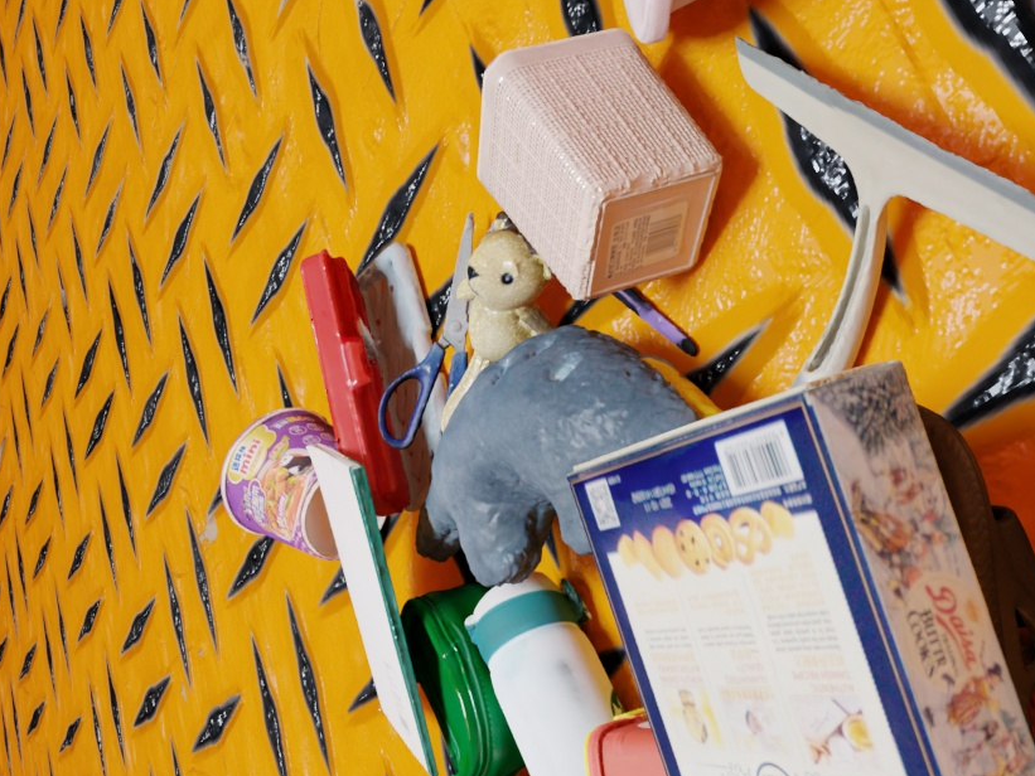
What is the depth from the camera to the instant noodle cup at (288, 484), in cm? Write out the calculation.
Opposite edges: (297, 407), (297, 550)
Physical span across the line of sight ≈ 11.3 cm
Apparent span = 550 − 407 = 143 px
Focal length ≈ 1160 px
Depth = focal length × physical span / apparent span = 1160 × 11.3 / 143 = 91.7 cm
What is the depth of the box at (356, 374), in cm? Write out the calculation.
Opposite edges: (342, 256), (393, 514)
Physical span across the line of sight ≈ 19.5 cm
Apparent span = √((393 − 342)² + (514 − 256)²) = 263 px
Depth = focal length × physical span / apparent span = 1160 × 19.5 / 263 = 86.0 cm
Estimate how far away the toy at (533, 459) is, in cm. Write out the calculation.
Opposite edges: (620, 341), (435, 560)
Physical span across the line of sight ≈ 16.2 cm
Apparent span = √((620 − 435)² + (560 − 341)²) = 287 px
Depth = focal length × physical span / apparent span = 1160 × 16.2 / 287 = 65.5 cm
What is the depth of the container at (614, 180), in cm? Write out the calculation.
Opposite edges: (601, 30), (601, 295)
Physical span across the line of sight ≈ 14.1 cm
Apparent span = 295 − 30 = 265 px
Depth = focal length × physical span / apparent span = 1160 × 14.1 / 265 = 61.7 cm
